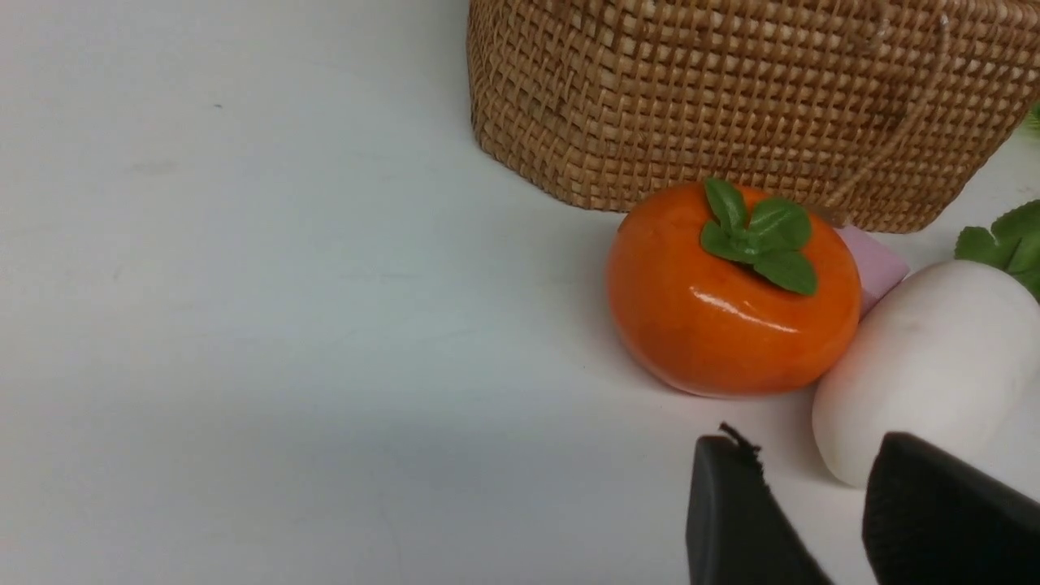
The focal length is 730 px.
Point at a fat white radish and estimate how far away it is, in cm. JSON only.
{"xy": [929, 376], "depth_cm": 22.6}
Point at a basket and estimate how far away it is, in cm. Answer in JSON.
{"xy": [842, 104], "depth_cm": 30.2}
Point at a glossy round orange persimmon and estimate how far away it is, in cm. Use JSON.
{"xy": [734, 338], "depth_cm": 21.8}
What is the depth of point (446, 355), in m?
0.25
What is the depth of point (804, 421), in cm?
26.8
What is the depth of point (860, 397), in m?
0.23
